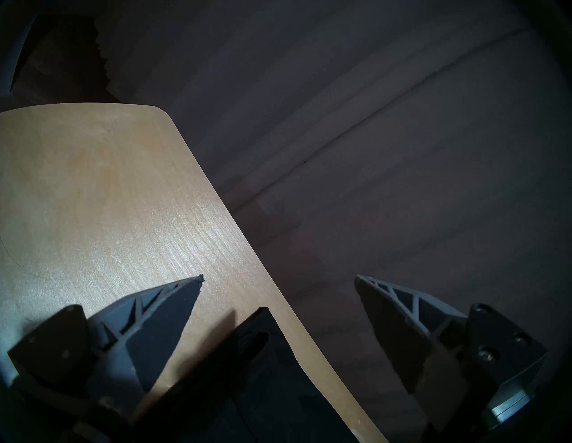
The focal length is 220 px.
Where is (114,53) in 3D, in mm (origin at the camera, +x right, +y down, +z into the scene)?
(-942, -941, 952)

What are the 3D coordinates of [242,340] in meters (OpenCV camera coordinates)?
(-0.035, 0.106, 0.185)

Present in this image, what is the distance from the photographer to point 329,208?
0.760 m

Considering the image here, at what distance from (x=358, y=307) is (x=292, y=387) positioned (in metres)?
0.708

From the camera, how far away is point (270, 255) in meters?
0.914

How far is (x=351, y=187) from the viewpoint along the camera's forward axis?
71.2 centimetres

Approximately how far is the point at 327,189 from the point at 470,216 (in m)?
0.462

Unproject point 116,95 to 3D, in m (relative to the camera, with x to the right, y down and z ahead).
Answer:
(-0.913, -0.684, 1.014)

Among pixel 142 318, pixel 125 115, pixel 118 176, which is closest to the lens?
pixel 142 318

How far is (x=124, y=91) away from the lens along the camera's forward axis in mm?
981

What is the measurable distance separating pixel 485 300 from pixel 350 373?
0.666 metres

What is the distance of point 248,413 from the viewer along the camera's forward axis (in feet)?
0.513

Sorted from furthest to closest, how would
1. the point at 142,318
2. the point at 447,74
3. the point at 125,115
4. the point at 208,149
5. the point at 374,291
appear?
the point at 208,149 > the point at 447,74 > the point at 125,115 > the point at 374,291 > the point at 142,318

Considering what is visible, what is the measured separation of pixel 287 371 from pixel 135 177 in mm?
239

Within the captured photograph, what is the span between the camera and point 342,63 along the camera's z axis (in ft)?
1.961

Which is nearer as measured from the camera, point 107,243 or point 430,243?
point 107,243

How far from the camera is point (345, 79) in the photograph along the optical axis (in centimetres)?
60.9

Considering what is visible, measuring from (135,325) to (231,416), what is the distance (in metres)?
0.145

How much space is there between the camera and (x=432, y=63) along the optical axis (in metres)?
0.512

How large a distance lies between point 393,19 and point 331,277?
0.877 metres

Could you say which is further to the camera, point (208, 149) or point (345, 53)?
point (208, 149)

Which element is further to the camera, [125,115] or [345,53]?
[345,53]

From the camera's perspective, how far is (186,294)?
0.308 ft
